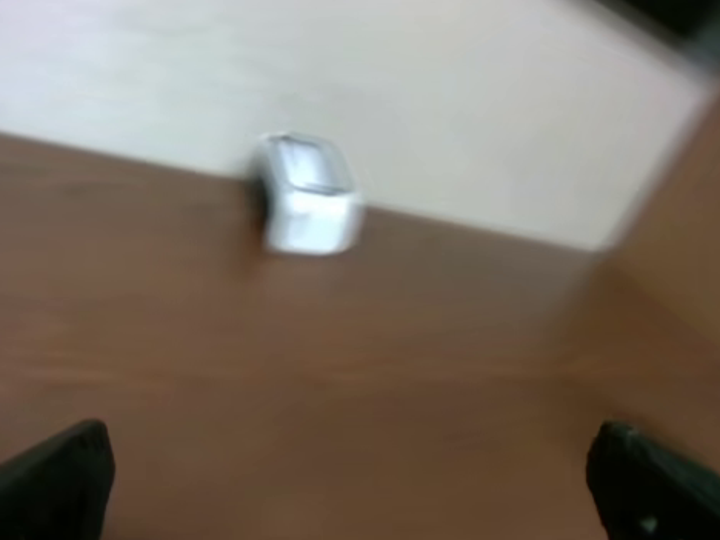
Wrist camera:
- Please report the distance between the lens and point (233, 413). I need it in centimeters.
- 32.4 centimeters
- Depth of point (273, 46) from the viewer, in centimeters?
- 55.9 centimeters
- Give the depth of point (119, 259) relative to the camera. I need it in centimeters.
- 40.8 centimeters
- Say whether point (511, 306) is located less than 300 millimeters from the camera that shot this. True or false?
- False
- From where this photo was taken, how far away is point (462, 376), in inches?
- 18.3 inches
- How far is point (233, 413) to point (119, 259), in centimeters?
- 17.7 centimeters
